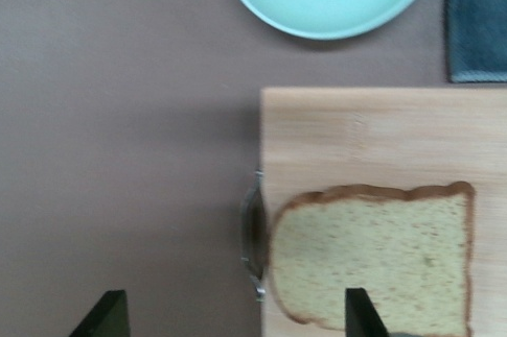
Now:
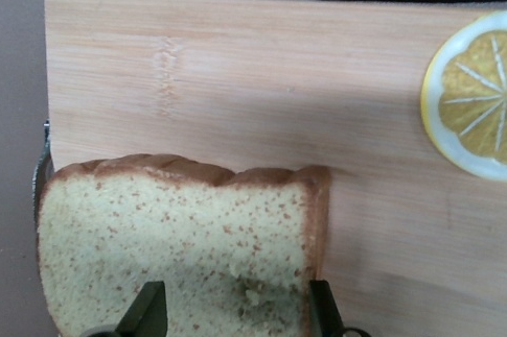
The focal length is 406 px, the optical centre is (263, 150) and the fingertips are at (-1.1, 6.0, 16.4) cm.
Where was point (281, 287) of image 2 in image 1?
[451, 255]
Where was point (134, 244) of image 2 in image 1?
[348, 243]
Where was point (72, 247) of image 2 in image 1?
[299, 252]
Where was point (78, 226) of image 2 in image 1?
[305, 238]
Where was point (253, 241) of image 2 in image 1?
[432, 230]
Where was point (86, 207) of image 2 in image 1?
[312, 224]
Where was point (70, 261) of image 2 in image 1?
[297, 261]
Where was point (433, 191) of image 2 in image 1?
out of view
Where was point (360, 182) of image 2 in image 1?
[486, 188]
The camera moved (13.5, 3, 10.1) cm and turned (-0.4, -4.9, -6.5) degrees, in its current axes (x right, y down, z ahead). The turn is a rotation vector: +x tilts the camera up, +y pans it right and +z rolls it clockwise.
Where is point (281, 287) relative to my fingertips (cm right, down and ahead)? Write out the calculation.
Same point in image 1: (451, 255)
Lens distortion: small
With the camera's turn undone = (451, 255) rotated by (0.4, 4.9, 6.5) degrees = (481, 280)
Parallax in x = 481 - 281 = 200 px
Pixels from centre = 481 - 263 = 218 px
Depth = (focal length * move right - pixels from centre * move ahead) / parallax = (406 * 13.5 - 218 * 10.1) / 200 = (5481 - 2201.8) / 200 = 3279.2 / 200 = 16.4 cm
Right of the camera = (x - centre x) * depth / focal length = (281 - 263) * 16.4 / 406 = 0.7 cm
Down from the camera = (y - centre y) * depth / focal length = (287 - 150) * 16.4 / 406 = 5.5 cm
Offset = (right, down, depth) - fingertips = (0.7, 5.5, 16.4) - (-1.1, 6.0, 16.4) = (1.8, -0.5, 0.0) cm
Between the fingers? yes
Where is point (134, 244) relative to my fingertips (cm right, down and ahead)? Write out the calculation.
Same point in image 1: (348, 243)
Lens distortion: small
With the camera's turn undone = (348, 243) rotated by (0.4, 4.9, 6.5) degrees = (373, 253)
Parallax in x = 373 - 134 = 239 px
Pixels from centre = 373 - 263 = 110 px
Depth = (focal length * move right - pixels from centre * move ahead) / parallax = (406 * 13.5 - 110 * 10.1) / 239 = (5481 - 1111) / 239 = 4370 / 239 = 18.3 cm
Right of the camera = (x - centre x) * depth / focal length = (134 - 263) * 18.3 / 406 = -5.8 cm
Down from the camera = (y - centre y) * depth / focal length = (244 - 150) * 18.3 / 406 = 4.2 cm
Offset = (right, down, depth) - fingertips = (-5.8, 4.2, 18.3) - (-1.1, 6.0, 16.4) = (-4.7, -1.8, 1.9) cm
Between the fingers? no
